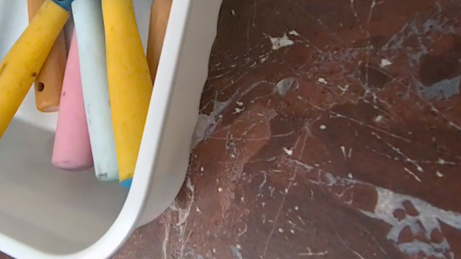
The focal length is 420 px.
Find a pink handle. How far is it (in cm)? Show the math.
Position in the image: (70, 152)
Opposite edges: (72, 36), (72, 170)
Apparent span = 170 - 36 = 134 px
True span ~ 7.7 cm
Distance from the camera = focal length * true span / apparent span = 420 * 7.7 / 134 = 24.1 cm
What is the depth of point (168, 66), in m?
0.172
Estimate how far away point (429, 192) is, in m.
0.185
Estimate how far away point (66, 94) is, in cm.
25.8
